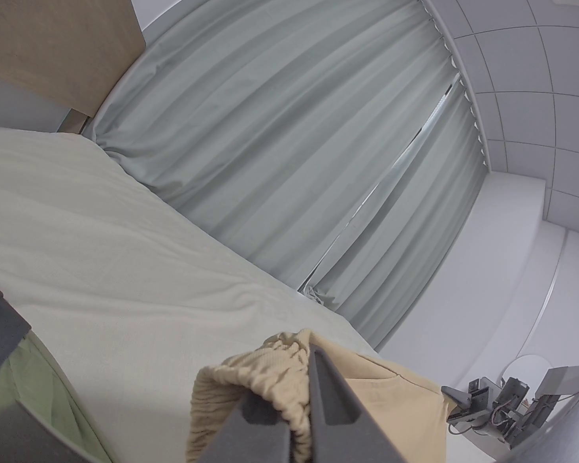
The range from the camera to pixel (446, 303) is 1.67 m.
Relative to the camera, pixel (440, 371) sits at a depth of 1.41 m.
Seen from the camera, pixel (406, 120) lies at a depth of 1.25 m.
